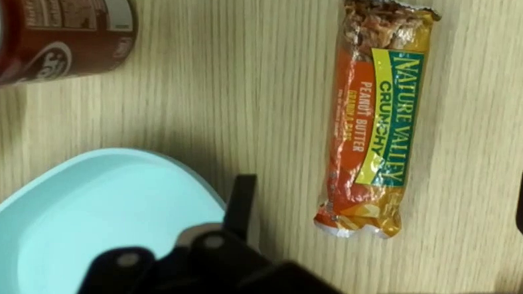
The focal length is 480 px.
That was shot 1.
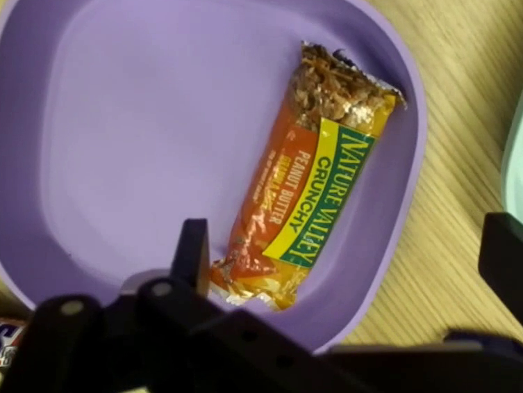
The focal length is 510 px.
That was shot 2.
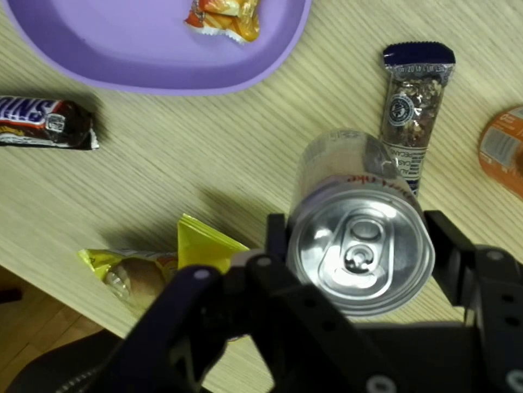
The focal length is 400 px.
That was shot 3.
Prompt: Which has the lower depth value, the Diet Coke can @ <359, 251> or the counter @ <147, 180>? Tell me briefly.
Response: The Diet Coke can, it seems.

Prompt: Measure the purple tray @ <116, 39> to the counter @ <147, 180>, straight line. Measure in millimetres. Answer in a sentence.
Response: I get 101 millimeters.

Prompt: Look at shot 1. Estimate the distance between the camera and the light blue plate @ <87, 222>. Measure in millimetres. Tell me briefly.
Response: Somewhere near 305 millimeters.

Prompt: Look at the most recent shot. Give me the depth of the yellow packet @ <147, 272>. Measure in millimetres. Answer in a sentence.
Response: The camera is 282 millimeters from the yellow packet @ <147, 272>.

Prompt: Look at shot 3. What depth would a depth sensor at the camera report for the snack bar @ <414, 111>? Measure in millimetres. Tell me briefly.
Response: Somewhere near 252 millimeters.

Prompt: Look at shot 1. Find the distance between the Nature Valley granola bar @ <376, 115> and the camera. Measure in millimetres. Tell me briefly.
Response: Approximately 230 millimeters.

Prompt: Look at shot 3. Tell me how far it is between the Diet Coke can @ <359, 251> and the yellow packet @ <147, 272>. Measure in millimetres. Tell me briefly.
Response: Estimated: 182 millimeters.

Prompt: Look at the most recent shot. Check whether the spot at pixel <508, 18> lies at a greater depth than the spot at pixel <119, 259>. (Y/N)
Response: N

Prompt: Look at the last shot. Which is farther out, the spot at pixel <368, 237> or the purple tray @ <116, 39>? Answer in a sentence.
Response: The purple tray @ <116, 39> is farther.

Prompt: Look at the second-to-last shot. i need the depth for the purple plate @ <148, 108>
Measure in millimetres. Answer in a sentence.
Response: I'd estimate 235 millimeters.

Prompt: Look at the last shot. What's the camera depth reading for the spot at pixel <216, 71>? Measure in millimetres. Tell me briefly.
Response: Roughly 267 millimeters from the viewpoint.

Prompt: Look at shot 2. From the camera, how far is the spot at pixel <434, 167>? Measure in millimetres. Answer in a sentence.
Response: The spot at pixel <434, 167> sits about 241 millimeters away.

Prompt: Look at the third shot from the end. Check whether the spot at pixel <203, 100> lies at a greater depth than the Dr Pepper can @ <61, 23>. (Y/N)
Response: Y

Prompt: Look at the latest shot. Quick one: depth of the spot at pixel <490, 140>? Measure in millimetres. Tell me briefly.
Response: Roughly 259 millimeters from the viewpoint.

